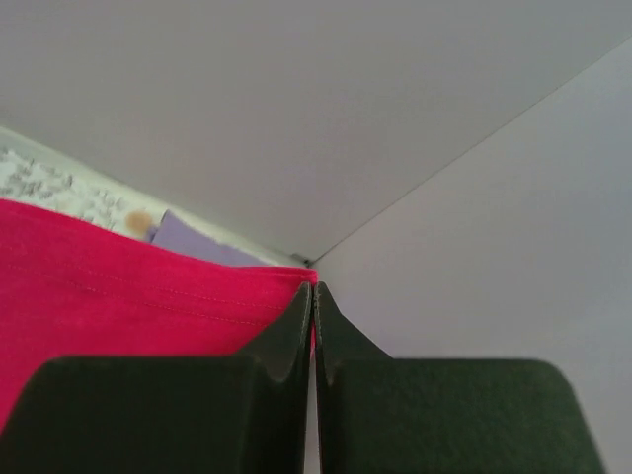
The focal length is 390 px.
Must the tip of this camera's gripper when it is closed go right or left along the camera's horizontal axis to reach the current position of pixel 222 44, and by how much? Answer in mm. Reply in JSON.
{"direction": "left", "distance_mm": 96}

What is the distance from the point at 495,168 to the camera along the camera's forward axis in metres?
0.430

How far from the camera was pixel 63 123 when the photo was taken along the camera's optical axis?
1.664ft

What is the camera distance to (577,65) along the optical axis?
1.235ft

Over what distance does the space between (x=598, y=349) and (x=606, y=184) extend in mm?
138

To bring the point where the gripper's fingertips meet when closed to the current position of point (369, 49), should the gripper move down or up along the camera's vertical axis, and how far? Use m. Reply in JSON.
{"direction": "up", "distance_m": 0.213}

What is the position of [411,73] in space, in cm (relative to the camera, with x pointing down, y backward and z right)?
(-17.6, -40.5, 10.0)

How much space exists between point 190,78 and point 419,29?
9.93 inches

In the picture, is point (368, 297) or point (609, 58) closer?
point (609, 58)

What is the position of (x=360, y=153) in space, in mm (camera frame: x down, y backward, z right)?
(-113, -499, 57)

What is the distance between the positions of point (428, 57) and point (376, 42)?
54mm

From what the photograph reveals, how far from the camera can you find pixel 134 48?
41.5 centimetres

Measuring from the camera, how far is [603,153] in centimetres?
33.3

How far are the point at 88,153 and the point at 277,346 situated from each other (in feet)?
1.885

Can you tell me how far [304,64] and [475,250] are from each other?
0.878 feet

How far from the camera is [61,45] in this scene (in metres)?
0.420

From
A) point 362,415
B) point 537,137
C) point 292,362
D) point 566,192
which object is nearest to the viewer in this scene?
point 362,415

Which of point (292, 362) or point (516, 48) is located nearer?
point (292, 362)

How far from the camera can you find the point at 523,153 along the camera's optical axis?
0.404 meters

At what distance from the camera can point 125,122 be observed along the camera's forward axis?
49.6 cm

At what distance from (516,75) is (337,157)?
0.722 feet

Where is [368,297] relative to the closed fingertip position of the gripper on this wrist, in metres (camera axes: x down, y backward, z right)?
(0.058, -0.382, 0.073)

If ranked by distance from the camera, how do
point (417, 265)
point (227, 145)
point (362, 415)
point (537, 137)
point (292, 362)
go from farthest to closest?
point (227, 145) → point (417, 265) → point (537, 137) → point (292, 362) → point (362, 415)

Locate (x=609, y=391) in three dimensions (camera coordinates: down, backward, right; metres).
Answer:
(0.104, -0.265, 0.203)

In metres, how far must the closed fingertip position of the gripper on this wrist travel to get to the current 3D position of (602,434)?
0.252

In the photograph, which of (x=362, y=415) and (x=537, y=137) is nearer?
(x=362, y=415)

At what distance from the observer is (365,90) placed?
0.426 metres
